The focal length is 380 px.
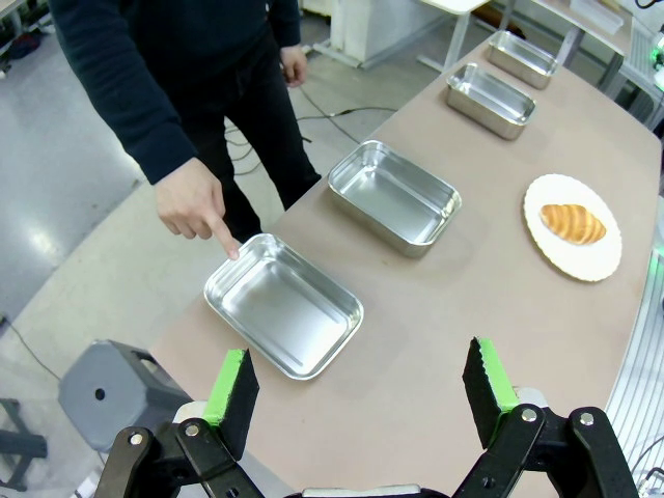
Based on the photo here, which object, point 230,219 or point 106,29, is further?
point 230,219

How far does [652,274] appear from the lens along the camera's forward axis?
0.720 meters

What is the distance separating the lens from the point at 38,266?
58.40 inches

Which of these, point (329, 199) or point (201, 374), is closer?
point (201, 374)

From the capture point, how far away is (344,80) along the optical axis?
2056 millimetres

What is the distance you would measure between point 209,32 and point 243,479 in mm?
746

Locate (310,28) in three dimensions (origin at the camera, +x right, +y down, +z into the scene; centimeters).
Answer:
(-15.2, -160.0, 233.3)

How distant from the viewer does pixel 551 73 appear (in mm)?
780

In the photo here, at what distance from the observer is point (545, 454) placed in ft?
0.273

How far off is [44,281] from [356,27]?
2.146m

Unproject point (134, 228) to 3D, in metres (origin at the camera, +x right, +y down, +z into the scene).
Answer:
(-0.934, -0.122, 1.608)

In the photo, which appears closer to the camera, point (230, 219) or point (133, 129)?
point (133, 129)

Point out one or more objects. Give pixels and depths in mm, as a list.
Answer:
- grey stool (115, 387): 859 mm

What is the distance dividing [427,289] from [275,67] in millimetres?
663

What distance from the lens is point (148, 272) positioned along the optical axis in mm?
1513

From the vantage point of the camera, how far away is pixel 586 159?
681mm

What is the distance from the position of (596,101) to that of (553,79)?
0.140 metres

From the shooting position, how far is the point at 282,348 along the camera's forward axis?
48.5 cm
